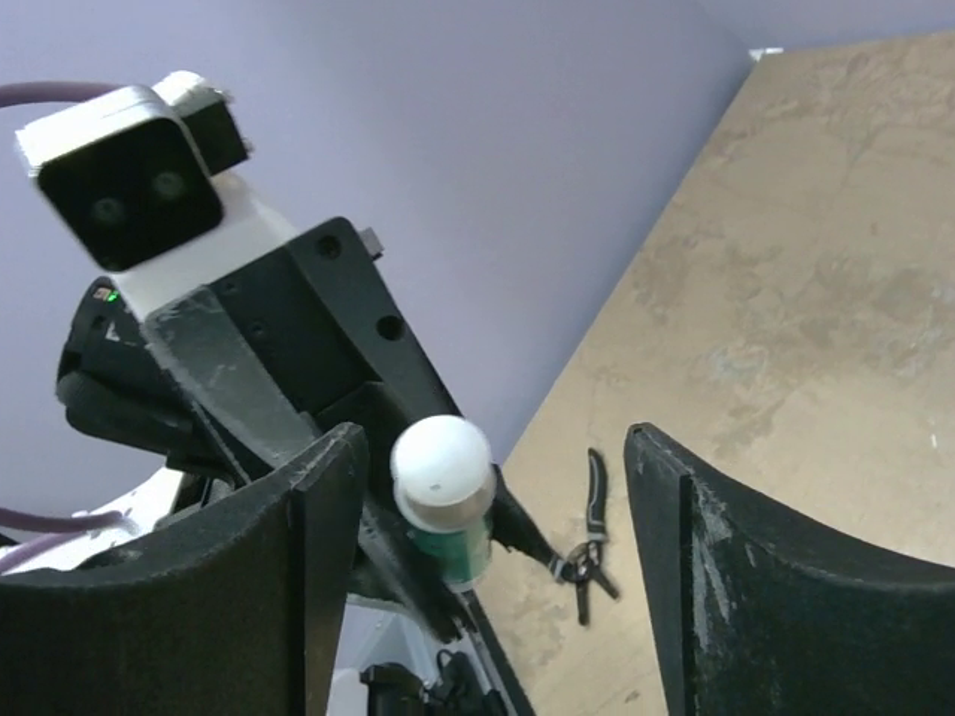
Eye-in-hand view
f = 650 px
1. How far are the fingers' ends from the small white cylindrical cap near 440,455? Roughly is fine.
roughly 3 centimeters
